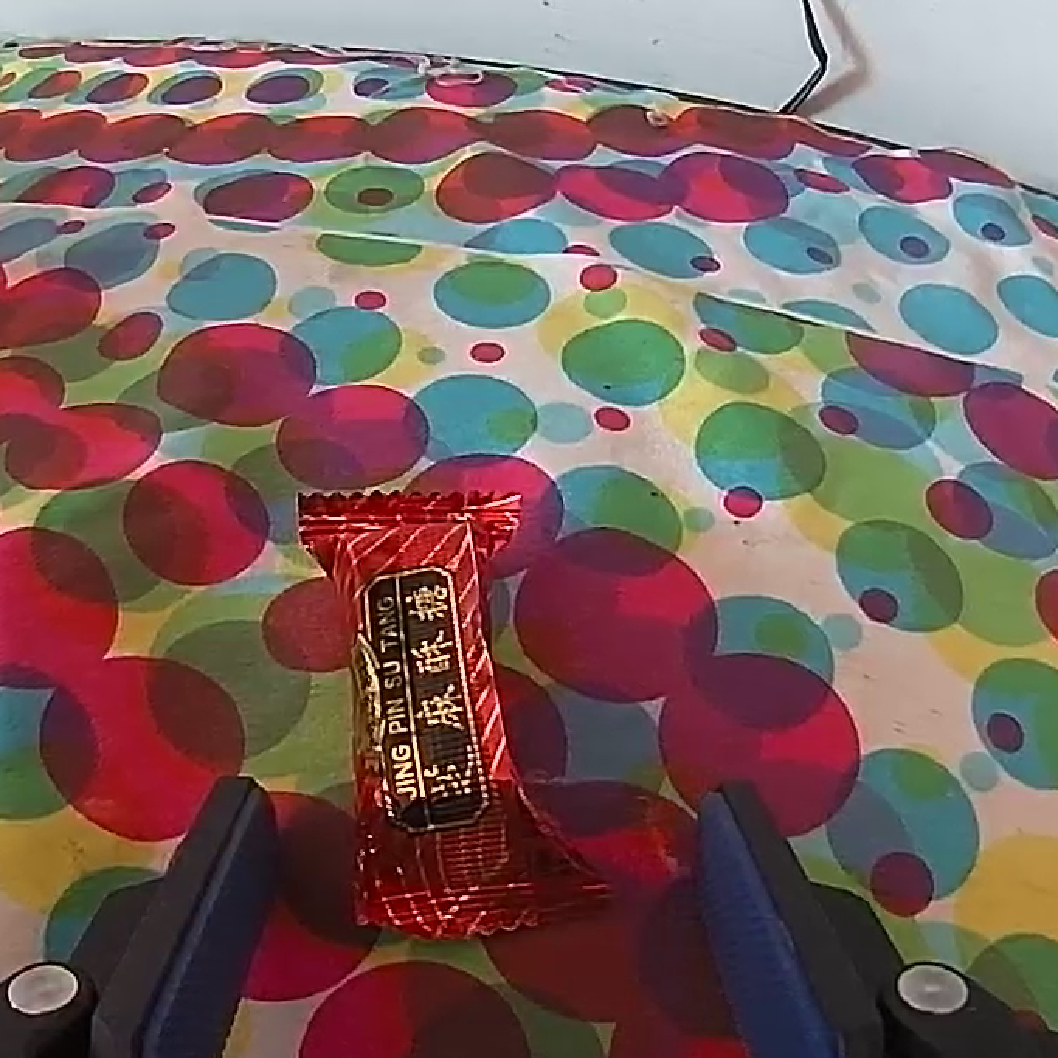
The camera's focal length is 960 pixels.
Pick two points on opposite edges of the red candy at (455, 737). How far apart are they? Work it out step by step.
Physical size ≈ 6.2 cm
Edge pixels: (421, 493), (484, 937)
Size in the image = √((484 - 421)² + (937 - 493)²) = 448 px
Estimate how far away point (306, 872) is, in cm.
12.3
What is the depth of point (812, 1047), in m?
0.071
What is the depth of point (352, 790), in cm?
13.0
